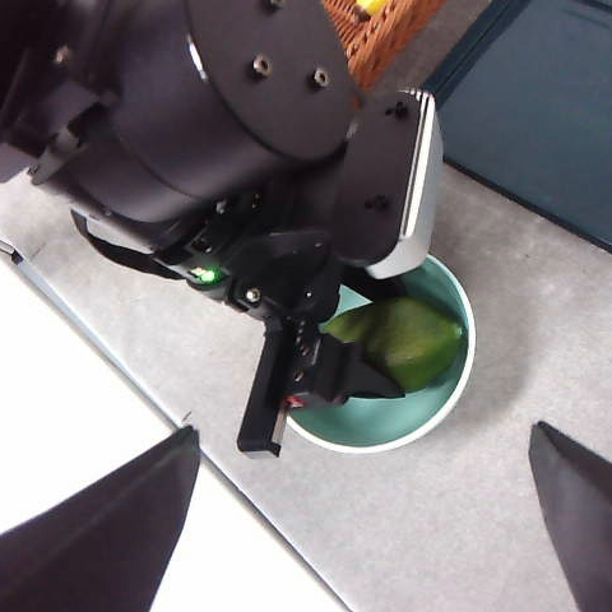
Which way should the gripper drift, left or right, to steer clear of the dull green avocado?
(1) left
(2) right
(1) left
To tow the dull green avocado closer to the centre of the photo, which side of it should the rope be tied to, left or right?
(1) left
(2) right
(1) left
